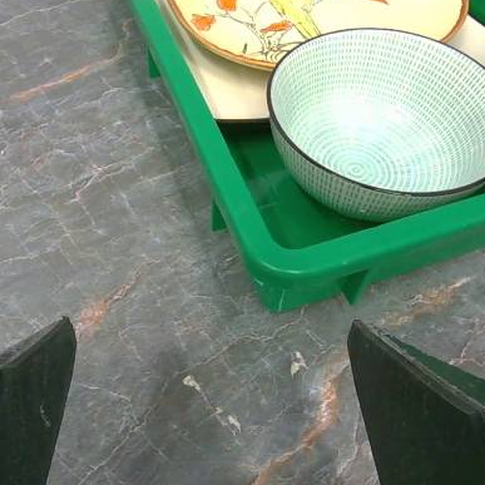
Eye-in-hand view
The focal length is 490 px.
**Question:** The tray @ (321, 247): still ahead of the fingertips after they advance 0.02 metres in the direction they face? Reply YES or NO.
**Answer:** YES

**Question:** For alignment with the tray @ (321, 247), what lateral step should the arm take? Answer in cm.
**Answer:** 4 centimetres right

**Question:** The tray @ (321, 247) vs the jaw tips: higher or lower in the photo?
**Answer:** higher

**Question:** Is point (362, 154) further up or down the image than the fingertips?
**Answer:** up

